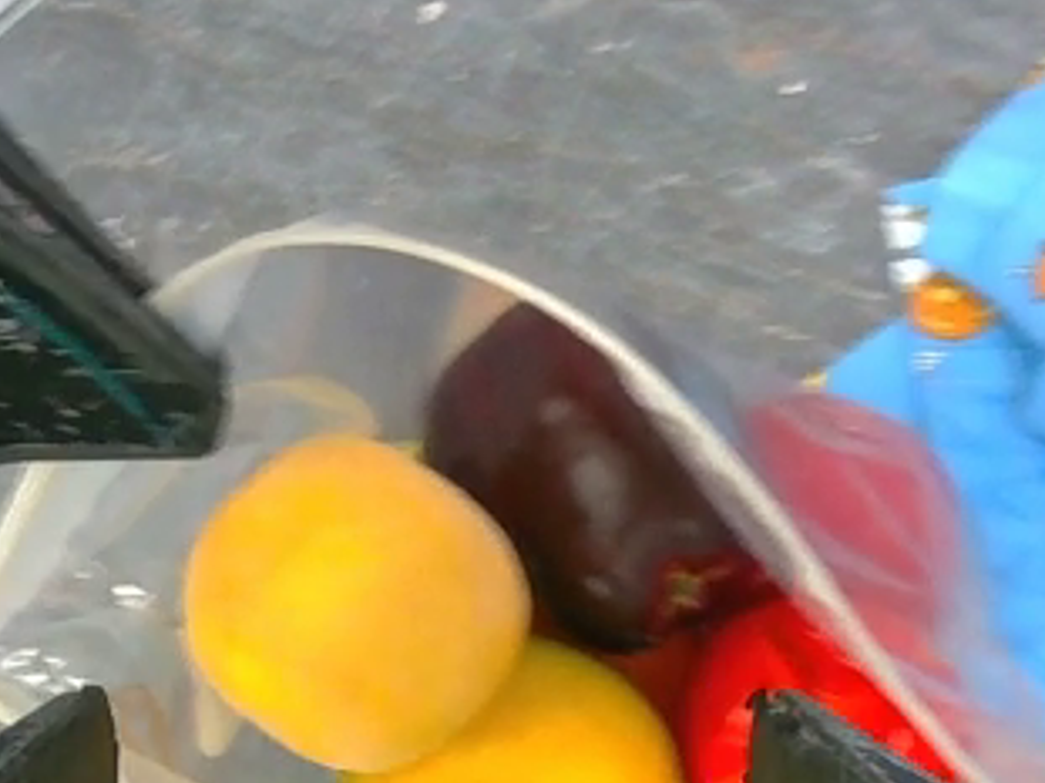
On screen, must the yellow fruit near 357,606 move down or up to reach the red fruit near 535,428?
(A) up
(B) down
A
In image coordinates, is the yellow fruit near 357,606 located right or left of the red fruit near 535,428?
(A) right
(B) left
B
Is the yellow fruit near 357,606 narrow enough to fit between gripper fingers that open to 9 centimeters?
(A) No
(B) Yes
B
